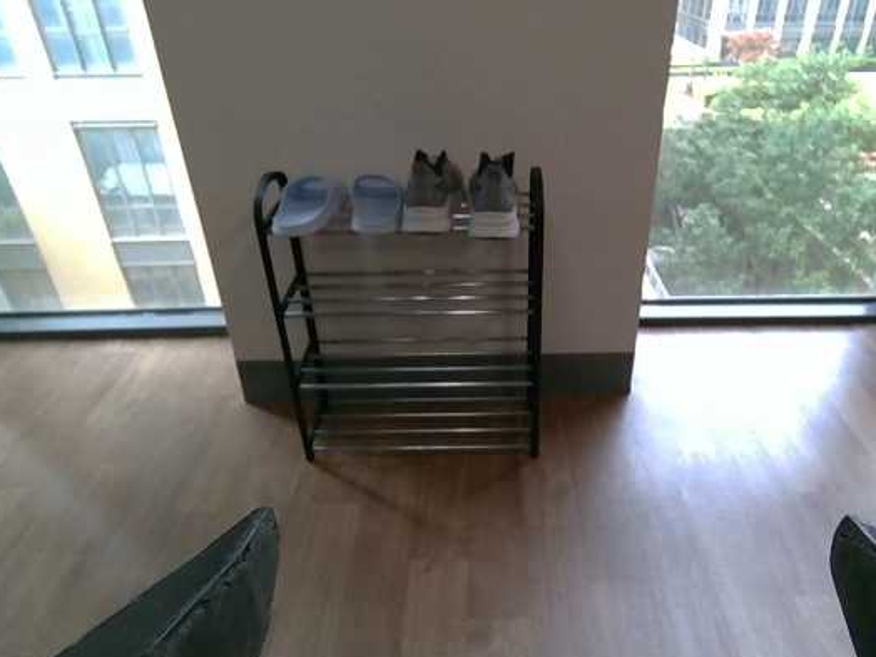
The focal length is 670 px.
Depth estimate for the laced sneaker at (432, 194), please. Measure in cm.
Around 119.5 cm.
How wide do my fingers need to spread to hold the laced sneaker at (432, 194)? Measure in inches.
Maybe 4.2 in.
